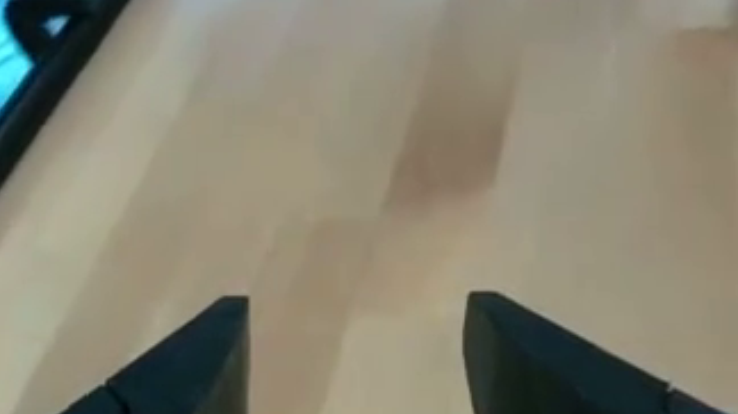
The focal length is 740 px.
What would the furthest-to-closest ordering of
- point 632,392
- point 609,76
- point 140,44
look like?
1. point 140,44
2. point 609,76
3. point 632,392

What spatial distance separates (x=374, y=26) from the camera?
16.96 inches

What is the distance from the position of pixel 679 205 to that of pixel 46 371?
0.277 meters

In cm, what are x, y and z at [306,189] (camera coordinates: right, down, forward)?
(-3.2, -0.8, 35.8)

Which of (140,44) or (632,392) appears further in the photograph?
(140,44)

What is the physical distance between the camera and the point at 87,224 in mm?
379

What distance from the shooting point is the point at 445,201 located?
0.333 meters

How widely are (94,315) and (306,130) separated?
142mm

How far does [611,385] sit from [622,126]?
0.913ft

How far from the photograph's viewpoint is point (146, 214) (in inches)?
14.63

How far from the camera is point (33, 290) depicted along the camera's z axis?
1.165 ft

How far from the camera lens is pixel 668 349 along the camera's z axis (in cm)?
26.6

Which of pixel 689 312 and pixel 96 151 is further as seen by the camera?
pixel 96 151

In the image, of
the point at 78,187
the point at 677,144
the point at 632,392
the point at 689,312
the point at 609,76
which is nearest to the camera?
the point at 632,392

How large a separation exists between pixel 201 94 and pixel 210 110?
19 millimetres

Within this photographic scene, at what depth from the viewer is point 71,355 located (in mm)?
322

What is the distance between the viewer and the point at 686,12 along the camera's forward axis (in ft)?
1.234

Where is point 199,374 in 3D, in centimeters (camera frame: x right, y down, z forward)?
(-1.8, 1.8, 7.7)

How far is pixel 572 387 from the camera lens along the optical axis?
78 millimetres

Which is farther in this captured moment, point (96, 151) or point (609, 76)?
point (96, 151)

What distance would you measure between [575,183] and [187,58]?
25.7 centimetres

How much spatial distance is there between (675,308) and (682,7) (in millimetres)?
174

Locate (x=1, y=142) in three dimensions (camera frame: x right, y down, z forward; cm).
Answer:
(-22.4, -4.0, 42.4)
